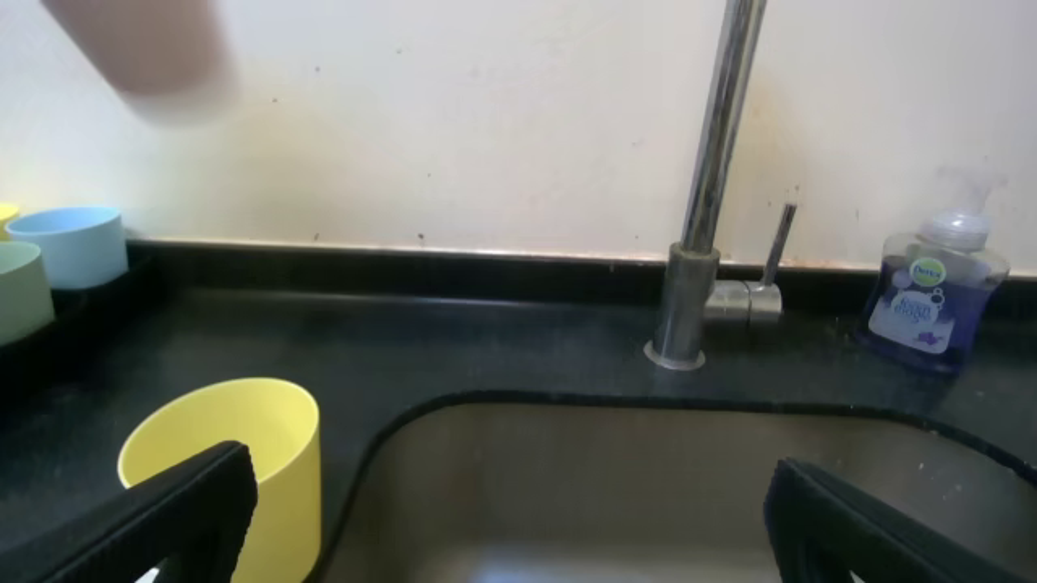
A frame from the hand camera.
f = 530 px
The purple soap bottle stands 4.4 inches high.
